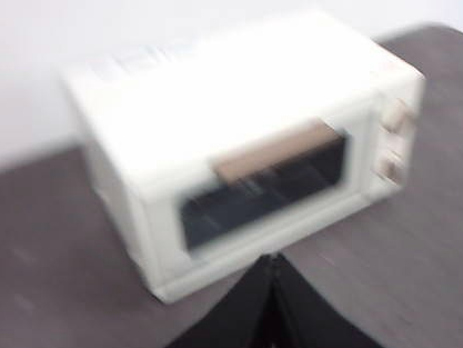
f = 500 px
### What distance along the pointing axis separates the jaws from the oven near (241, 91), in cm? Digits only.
44.5

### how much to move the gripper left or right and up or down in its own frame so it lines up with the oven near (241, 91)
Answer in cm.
left: 3.4, down: 4.3

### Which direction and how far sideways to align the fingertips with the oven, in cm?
left: 3.4

